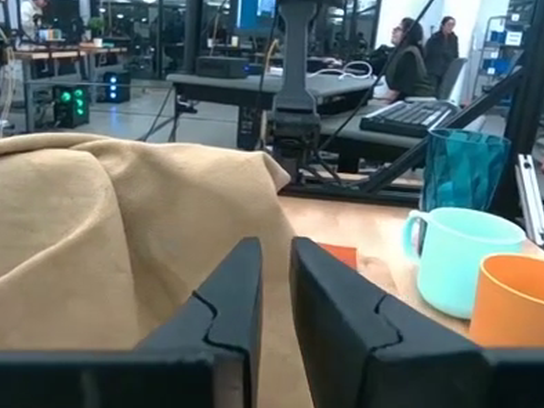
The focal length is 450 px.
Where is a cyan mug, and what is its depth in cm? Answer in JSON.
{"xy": [478, 241], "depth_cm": 40.1}
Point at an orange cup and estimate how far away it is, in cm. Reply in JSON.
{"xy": [543, 304], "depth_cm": 27.9}
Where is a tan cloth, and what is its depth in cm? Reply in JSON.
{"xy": [55, 234], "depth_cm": 20.9}
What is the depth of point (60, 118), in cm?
409.9
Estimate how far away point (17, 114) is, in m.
3.864
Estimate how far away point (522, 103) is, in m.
0.688
